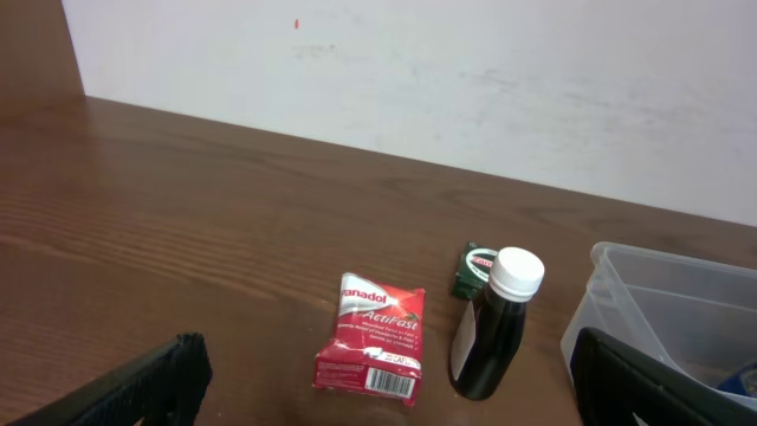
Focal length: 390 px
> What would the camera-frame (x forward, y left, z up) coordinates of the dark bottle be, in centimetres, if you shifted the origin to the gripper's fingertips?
[14.5, -6.9, -3.9]
